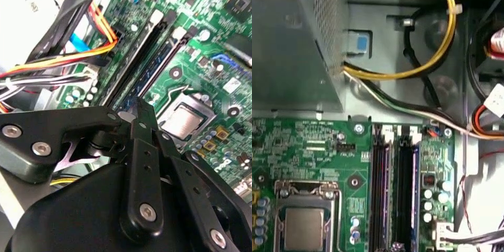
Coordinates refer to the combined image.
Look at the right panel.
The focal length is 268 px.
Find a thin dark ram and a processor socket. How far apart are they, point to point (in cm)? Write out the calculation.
Thin dark ram: pixel (406, 191), depth: about 20.6 cm
Processor socket: pixel (304, 229), depth: about 20.5 cm
Offset in the image plane: about 8.4 cm
Depth offset = 20.6 - 20.5 = 0.1 cm
Total distance = sqrt(offset in the image plane^2 + depth offset^2) = sqrt(8.4^2 + 0.1^2) = 8.4 cm
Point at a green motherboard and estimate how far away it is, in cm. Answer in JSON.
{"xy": [326, 159], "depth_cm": 21.5}
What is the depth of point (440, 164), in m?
0.216
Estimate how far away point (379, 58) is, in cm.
23.3
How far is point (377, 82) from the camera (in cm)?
22.7
